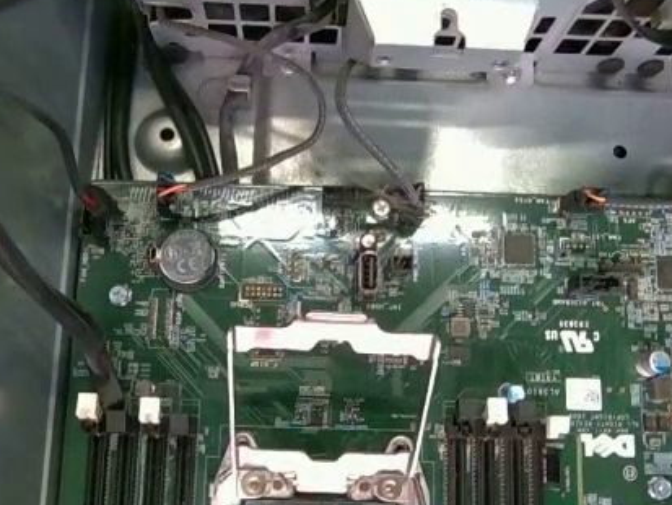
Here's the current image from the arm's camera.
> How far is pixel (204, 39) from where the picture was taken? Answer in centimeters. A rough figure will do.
It's 26 centimeters away.
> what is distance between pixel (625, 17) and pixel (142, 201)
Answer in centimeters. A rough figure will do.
About 18 centimeters apart.
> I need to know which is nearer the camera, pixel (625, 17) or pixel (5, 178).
Pixel (5, 178) is the nearer one.
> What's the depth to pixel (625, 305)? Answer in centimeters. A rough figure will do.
Estimated at 24 centimeters.
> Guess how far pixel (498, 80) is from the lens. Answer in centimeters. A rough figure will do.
The depth is 28 centimeters.
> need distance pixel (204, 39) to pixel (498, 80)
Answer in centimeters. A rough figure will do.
They're about 12 centimeters apart.
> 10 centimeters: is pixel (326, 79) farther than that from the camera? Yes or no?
Yes
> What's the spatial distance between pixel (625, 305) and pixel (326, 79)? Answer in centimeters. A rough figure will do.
That's roughly 15 centimeters.
